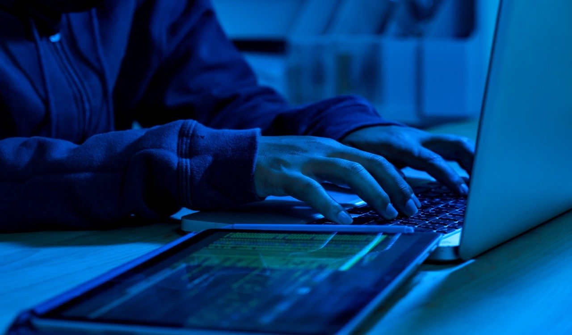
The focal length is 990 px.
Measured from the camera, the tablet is 686 mm away.
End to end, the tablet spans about 278 mm.
